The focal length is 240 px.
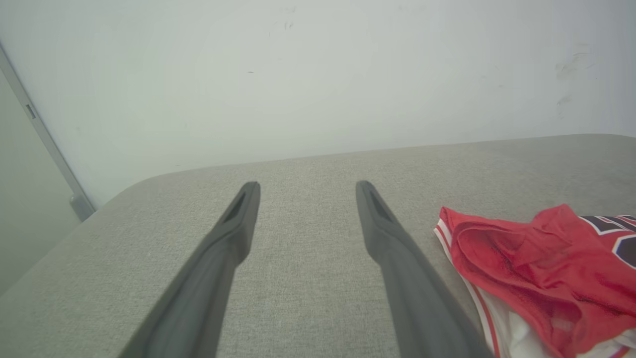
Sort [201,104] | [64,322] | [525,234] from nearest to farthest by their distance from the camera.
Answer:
1. [525,234]
2. [64,322]
3. [201,104]

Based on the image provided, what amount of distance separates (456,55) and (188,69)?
67.2cm

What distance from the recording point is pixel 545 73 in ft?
2.035

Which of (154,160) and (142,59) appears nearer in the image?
(142,59)

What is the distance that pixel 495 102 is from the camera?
2.149 feet

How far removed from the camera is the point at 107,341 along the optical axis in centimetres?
20.2

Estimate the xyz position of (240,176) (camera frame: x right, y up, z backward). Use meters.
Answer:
(-0.147, -0.009, -0.452)

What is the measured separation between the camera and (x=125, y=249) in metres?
0.303

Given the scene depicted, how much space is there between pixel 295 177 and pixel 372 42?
397 mm

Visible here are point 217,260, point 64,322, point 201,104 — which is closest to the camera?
point 217,260

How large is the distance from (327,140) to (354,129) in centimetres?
8.1

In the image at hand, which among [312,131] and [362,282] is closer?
[362,282]

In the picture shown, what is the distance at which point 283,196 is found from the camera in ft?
1.197

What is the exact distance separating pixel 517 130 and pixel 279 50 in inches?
27.86

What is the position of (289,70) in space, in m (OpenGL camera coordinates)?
(-0.073, 0.251, -0.603)

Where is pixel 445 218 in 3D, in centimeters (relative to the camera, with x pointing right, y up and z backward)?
(13.2, -4.9, -25.1)

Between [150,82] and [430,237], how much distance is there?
2.355 feet

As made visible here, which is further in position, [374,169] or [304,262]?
[374,169]

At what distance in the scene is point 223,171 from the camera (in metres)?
0.482

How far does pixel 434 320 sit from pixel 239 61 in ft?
2.144

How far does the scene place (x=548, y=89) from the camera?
0.641 metres

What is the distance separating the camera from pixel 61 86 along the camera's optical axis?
23.55 inches

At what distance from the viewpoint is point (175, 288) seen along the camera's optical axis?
6.0cm
